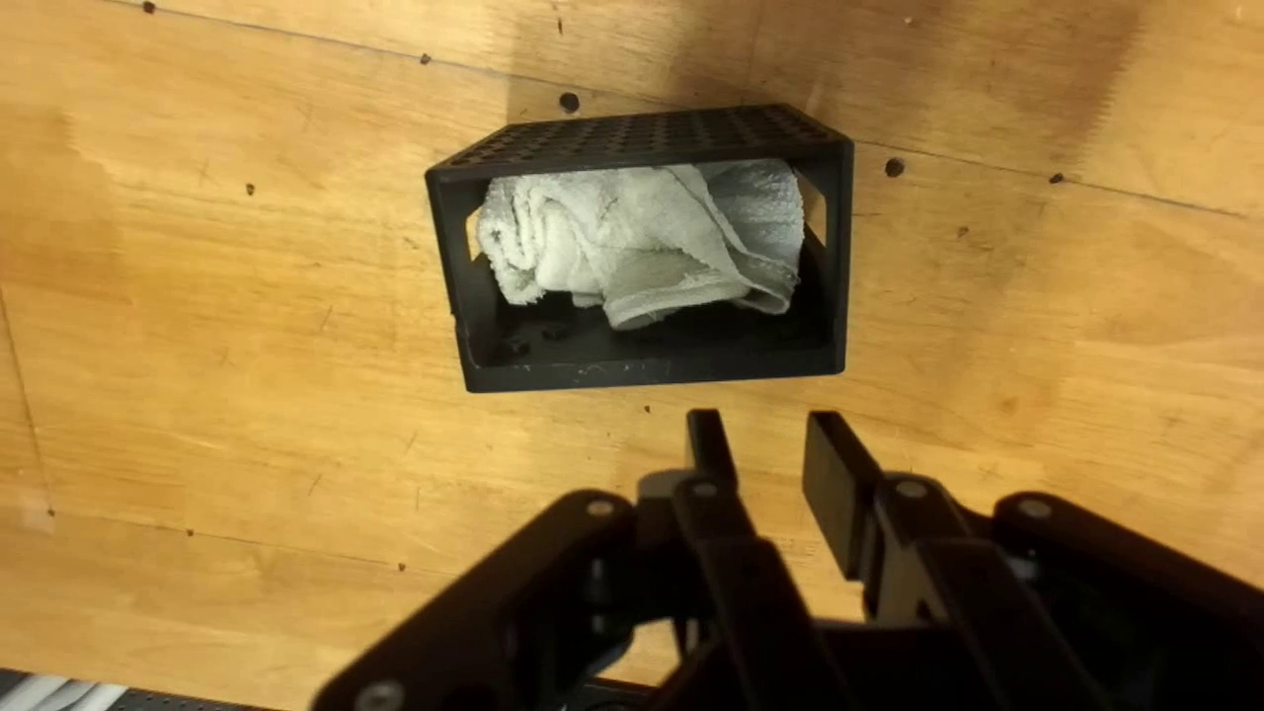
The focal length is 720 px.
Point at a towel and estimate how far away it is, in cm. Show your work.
Position in the image: (665, 238)
Edges: (488, 258), (802, 235)
Apparent span = √((802 − 488)² + (258 − 235)²) = 315 px
Real span ≈ 11.8 cm
Distance = focal length × real span ÷ apparent span = 720 × 11.8 ÷ 315 = 27.0 cm
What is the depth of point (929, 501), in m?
0.125
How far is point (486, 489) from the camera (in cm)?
43.7
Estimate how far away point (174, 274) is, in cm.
38.7
